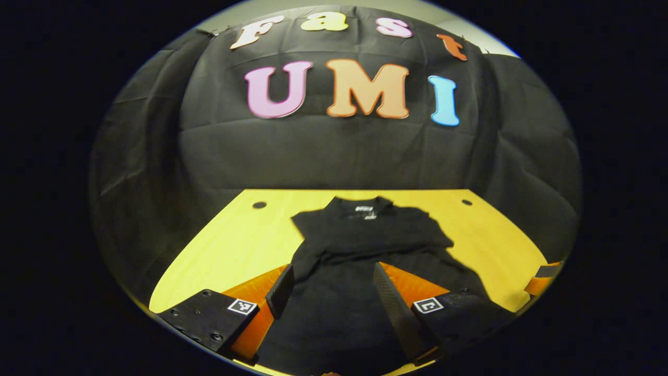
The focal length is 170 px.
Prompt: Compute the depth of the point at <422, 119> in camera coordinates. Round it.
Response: 0.58m

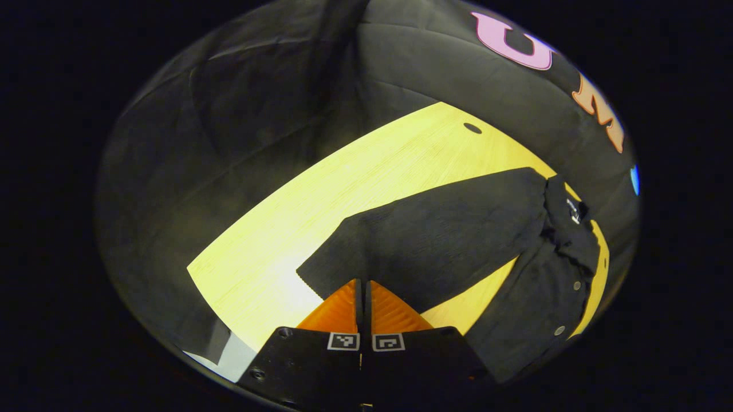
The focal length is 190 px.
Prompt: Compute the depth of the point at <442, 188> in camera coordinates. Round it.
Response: 0.22m

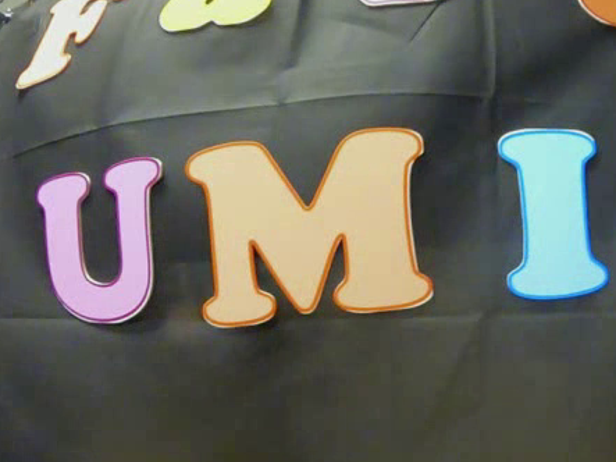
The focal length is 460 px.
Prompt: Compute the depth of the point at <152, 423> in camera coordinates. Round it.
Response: 0.69m

